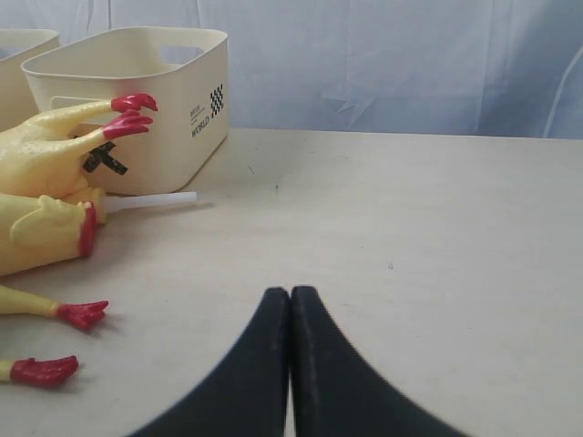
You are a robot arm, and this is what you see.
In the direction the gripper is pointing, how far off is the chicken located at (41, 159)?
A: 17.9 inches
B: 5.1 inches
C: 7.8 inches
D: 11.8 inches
D: 11.8 inches
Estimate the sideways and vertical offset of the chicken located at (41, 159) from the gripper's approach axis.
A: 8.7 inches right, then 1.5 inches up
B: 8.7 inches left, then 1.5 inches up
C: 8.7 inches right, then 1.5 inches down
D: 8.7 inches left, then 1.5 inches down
D: 8.7 inches left, then 1.5 inches down
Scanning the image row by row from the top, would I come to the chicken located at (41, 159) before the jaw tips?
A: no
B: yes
B: yes
